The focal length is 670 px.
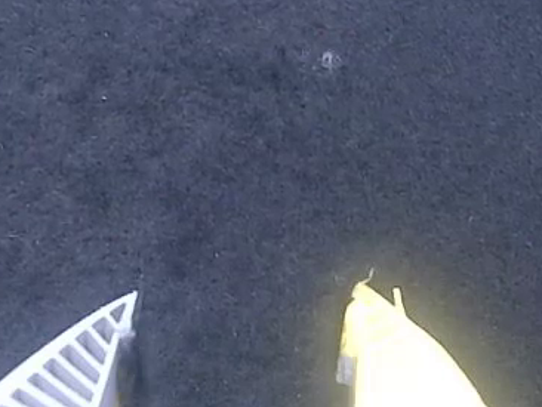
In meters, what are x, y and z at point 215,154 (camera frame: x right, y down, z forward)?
(-0.018, -0.016, 0.214)

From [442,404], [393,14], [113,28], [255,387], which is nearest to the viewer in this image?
[442,404]

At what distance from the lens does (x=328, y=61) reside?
9.87 inches

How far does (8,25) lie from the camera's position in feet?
0.69

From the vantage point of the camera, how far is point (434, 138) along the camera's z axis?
0.824ft

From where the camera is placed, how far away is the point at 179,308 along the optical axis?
0.606 ft

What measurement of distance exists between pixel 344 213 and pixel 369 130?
0.124 ft

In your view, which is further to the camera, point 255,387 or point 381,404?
point 255,387

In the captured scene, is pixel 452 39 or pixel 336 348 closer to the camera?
pixel 336 348

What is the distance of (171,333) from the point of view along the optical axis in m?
0.18

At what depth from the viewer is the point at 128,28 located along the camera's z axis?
0.23m

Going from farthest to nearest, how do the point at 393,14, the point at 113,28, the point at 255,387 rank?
1. the point at 393,14
2. the point at 113,28
3. the point at 255,387

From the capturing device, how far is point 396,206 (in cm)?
22.9

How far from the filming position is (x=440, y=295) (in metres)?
0.22

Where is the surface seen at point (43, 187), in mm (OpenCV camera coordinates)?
(-64, -5, 188)

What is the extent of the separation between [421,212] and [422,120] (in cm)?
4.0

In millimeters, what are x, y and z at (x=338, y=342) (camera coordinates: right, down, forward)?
(20, 40, 197)

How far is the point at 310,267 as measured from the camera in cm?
20.6

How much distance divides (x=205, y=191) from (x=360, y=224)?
0.172 ft

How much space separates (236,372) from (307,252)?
45mm

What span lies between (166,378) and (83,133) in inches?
3.05

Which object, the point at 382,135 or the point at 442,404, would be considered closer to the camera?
the point at 442,404

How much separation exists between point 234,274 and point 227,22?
9.8 centimetres
